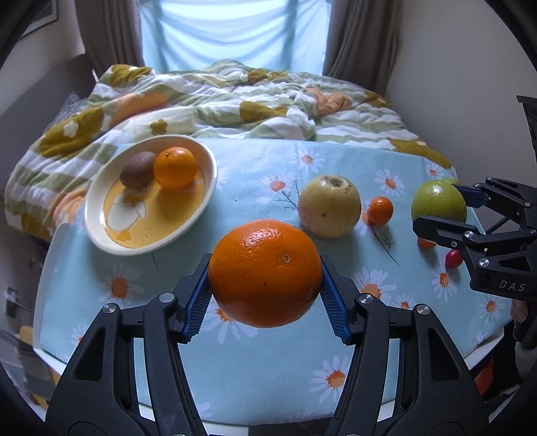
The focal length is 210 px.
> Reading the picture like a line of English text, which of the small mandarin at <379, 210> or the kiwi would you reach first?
the kiwi
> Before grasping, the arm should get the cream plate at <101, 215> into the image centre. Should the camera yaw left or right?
left
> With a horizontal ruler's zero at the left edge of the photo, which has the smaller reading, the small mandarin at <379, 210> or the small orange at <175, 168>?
the small orange
